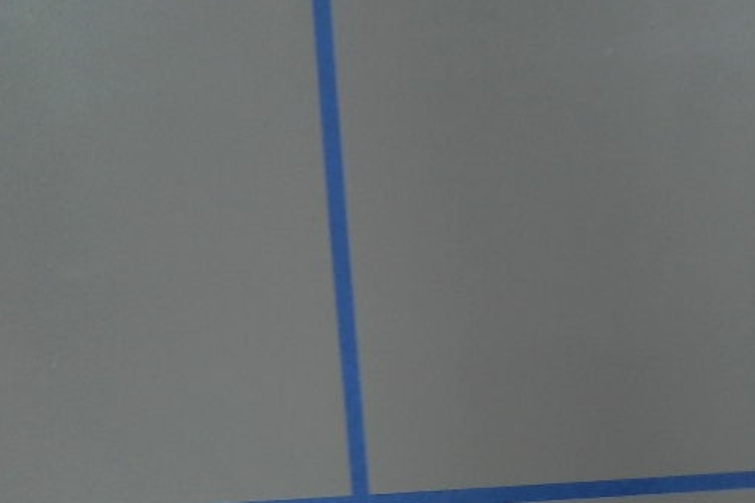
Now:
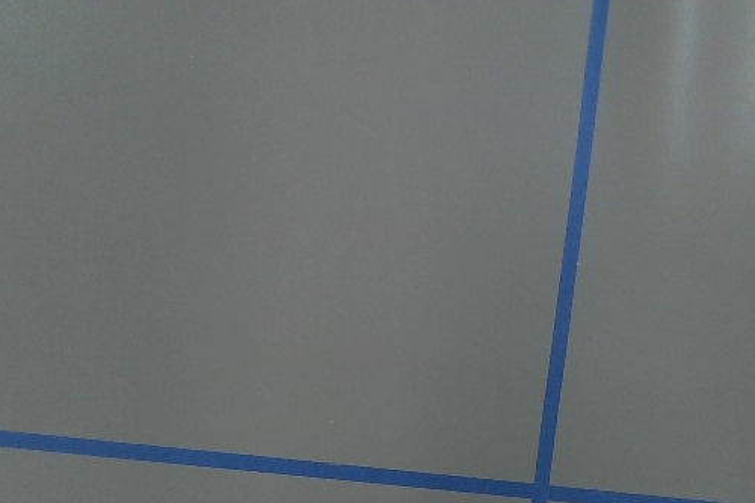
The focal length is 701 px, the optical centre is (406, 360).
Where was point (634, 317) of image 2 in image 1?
out of view
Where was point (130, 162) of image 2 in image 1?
[563, 167]
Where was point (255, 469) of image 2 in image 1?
[745, 477]
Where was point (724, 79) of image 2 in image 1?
out of view
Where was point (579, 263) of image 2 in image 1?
out of view
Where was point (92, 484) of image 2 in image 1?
out of view
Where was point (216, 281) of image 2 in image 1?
[675, 281]
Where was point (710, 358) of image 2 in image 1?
out of view
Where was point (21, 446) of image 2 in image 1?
[495, 497]
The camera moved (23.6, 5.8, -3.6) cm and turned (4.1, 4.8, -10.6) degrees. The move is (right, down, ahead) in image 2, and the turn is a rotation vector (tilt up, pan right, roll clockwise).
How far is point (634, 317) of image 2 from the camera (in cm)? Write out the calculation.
In image 1: out of view, so can't triangulate
Estimated depth ≈ 45.5 cm
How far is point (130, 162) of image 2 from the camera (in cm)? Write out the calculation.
In image 1: (563, 167)
Lens distortion: small
Corrected for the turn = (563, 167) rotated by (-4.1, -4.8, 10.6) degrees = (528, 248)
Parallax in x = 528 - 130 = 398 px
Pixels from centre = 528 - 406 = 122 px
Depth = (focal length * move right - pixels from centre * move ahead) / parallax = (701 * 23.6 - 122 * (-3.6)) / 398 = (16543.6 - (-439.2)) / 398 = 16982.8 / 398 = 42.7 cm
